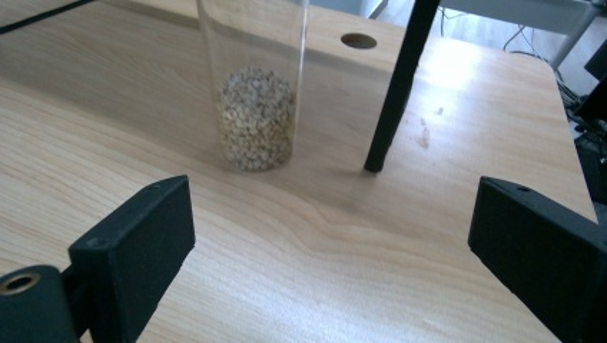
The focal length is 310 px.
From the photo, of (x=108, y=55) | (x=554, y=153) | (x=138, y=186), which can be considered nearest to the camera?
(x=138, y=186)

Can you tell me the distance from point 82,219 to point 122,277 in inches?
7.32

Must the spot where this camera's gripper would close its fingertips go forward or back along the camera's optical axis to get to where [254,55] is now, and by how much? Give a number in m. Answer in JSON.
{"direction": "forward", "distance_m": 0.066}

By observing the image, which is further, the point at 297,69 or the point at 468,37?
the point at 468,37

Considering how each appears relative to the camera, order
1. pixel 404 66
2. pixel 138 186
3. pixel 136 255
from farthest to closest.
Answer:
pixel 138 186
pixel 404 66
pixel 136 255

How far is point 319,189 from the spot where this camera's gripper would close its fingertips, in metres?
0.13

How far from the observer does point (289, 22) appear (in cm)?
17.0

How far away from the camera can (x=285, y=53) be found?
0.604 feet

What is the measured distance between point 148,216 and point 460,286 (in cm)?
19.5

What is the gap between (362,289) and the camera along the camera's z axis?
191 millimetres

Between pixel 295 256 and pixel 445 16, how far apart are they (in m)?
2.26

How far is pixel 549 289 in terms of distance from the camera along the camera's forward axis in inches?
2.80

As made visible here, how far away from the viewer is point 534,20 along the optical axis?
4.881 ft

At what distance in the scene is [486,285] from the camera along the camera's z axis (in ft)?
0.65

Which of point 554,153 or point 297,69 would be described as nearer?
point 297,69

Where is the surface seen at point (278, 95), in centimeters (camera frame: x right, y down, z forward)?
(-1.6, -5.0, 20.4)

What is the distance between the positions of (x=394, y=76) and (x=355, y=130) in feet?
0.33

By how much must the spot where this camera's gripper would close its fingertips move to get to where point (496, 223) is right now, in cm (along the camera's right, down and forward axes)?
(4.5, 0.8, -2.6)

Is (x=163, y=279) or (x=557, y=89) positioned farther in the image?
(x=557, y=89)

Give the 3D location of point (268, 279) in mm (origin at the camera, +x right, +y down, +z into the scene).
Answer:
(-21, 67, 191)

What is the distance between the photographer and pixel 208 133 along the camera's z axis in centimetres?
27.6

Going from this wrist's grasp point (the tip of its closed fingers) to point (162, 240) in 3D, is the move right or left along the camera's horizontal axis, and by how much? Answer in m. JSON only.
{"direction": "left", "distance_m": 0.044}

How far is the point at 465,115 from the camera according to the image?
32.3 centimetres

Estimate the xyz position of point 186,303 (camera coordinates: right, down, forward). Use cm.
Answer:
(-6.6, 7.6, 17.7)

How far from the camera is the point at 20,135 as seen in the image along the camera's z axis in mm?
258

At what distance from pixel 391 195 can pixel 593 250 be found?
0.18 meters

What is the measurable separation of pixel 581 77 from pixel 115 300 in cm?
233.4
